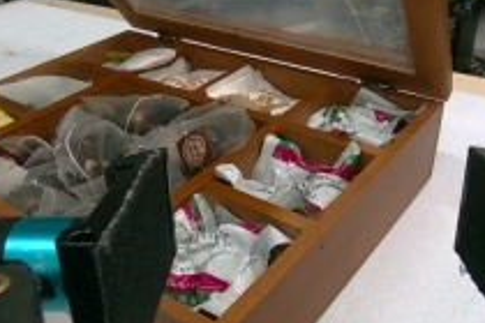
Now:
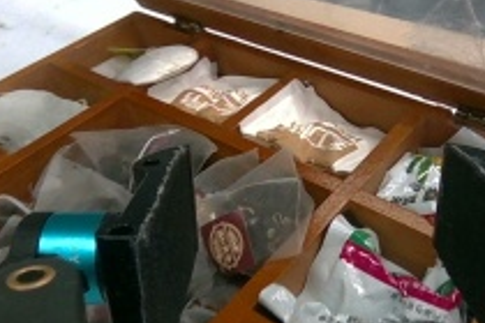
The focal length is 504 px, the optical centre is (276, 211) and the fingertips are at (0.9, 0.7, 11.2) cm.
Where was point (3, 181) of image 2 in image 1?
[31, 125]
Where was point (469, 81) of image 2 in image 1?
[362, 56]
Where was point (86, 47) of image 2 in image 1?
[89, 52]
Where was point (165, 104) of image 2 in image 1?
[151, 82]
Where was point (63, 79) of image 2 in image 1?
[73, 69]
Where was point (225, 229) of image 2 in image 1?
[194, 140]
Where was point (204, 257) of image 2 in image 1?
[178, 161]
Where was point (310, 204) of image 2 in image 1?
[253, 127]
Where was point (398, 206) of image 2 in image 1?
[314, 130]
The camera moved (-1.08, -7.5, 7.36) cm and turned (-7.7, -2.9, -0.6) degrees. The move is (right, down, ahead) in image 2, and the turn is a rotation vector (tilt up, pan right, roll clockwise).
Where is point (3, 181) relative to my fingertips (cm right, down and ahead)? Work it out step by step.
Match in image 1: (31, 125)
Lens distortion: small
With the camera's turn undone = (31, 125) rotated by (7.7, 2.9, 0.6) degrees = (56, 54)
Disparity in y = 54 - 181 = -127 px
Pixels from centre = 54 - 211 = -157 px
Depth = (focal length * move down - pixels from centre * move ahead) / disparity = (504 * (-7.5) - (-157) * 7.36) / (-127) = (-3780 - (-1155.52)) / (-127) = -2624.48 / (-127) = 20.7 cm
Right of the camera = (x - centre x) * depth / focal length = (3 - 276) * 20.7 / 504 = -11.2 cm
Down from the camera = (y - centre y) * depth / focal length = (181 - 211) * 20.7 / 504 = -1.2 cm
From the fingertips = (right, down, depth) - fingertips = (-11.2, -1.2, 20.7) - (0.9, 0.7, 11.2) = (-12.1, -1.9, 9.5) cm
Between the fingers? no
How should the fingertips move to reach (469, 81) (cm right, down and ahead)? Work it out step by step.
Match in image 1: (362, 56)
Lens distortion: small
With the camera's turn undone = (362, 56) rotated by (7.7, 2.9, 0.6) degrees = (396, -23)
Disparity in y = -23 - 81 = -104 px
Pixels from centre = -23 - 211 = -234 px
Depth = (focal length * move down - pixels from centre * move ahead) / disparity = (504 * (-7.5) - (-234) * 7.36) / (-104) = (-3780 - (-1722.24)) / (-104) = -2057.76 / (-104) = 19.8 cm
Right of the camera = (x - centre x) * depth / focal length = (469 - 276) * 19.8 / 504 = 7.6 cm
Down from the camera = (y - centre y) * depth / focal length = (81 - 211) * 19.8 / 504 = -5.1 cm
From the fingertips = (right, down, depth) - fingertips = (7.6, -5.1, 19.8) - (0.9, 0.7, 11.2) = (6.7, -5.8, 8.6) cm
Between the fingers? no
